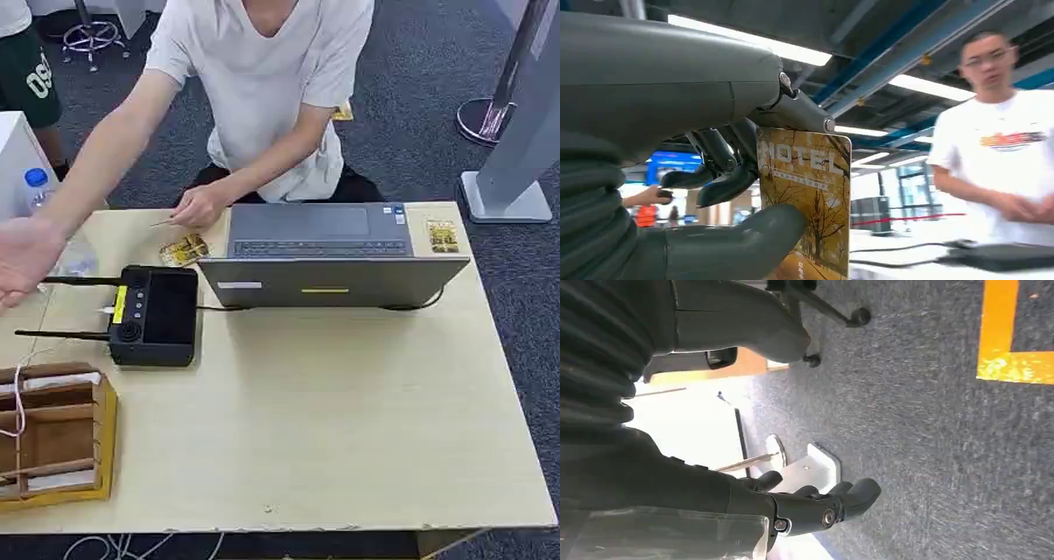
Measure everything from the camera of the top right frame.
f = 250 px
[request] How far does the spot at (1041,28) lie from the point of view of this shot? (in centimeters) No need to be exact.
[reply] Roughly 249cm.
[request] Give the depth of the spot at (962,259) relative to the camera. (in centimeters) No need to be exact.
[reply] About 28cm.
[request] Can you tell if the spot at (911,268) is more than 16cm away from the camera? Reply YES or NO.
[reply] YES
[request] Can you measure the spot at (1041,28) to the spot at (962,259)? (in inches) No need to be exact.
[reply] Roughly 131in in a straight line.
